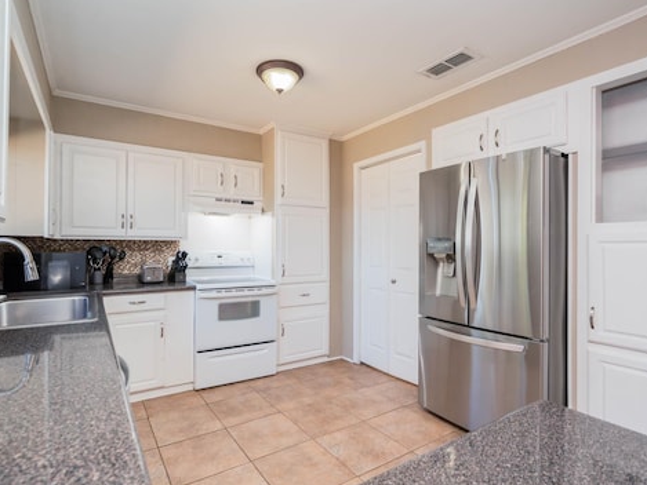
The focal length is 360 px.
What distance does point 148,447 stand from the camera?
2192mm

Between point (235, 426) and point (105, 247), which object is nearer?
point (235, 426)

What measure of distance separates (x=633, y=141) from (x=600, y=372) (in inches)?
51.2

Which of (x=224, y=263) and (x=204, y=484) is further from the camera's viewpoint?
(x=224, y=263)

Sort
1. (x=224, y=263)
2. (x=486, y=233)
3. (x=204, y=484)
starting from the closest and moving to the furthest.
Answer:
(x=204, y=484), (x=486, y=233), (x=224, y=263)

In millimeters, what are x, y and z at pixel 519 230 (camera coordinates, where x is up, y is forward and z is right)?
(69, 2149, 1119)

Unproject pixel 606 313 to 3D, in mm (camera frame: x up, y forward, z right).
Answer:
(-382, 2040, 1515)

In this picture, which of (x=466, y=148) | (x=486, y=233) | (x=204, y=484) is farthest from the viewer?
(x=466, y=148)

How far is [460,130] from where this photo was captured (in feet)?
9.18

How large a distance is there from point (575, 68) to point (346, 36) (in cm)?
136

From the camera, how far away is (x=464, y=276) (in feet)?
7.84

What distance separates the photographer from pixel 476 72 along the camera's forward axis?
103 inches

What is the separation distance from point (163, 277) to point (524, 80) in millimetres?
3217

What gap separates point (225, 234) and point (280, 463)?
7.65 feet

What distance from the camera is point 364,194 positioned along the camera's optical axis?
3855mm

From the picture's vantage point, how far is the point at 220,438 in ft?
7.60

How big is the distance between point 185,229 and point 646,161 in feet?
10.9

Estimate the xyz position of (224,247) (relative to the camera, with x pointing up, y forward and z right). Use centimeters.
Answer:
(-5, 379, -107)

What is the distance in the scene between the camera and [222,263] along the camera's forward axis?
3718mm

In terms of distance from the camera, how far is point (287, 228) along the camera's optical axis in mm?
3630

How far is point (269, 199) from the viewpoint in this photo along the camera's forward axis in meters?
3.67

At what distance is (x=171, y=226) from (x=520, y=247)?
2.77m
